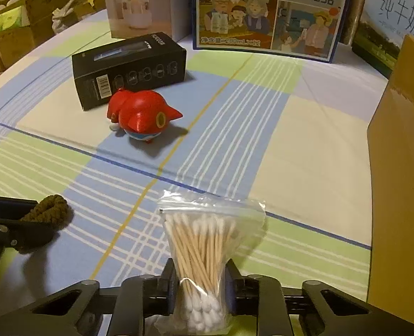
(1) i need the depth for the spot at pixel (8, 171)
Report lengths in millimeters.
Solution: 222mm.
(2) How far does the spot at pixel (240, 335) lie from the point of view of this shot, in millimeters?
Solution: 128mm.
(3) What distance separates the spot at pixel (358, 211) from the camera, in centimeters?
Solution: 20.0cm.
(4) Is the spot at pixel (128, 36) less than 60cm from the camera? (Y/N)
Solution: Y.
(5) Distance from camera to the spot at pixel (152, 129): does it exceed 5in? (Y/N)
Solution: Y.
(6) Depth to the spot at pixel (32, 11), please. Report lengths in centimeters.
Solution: 77.8cm.
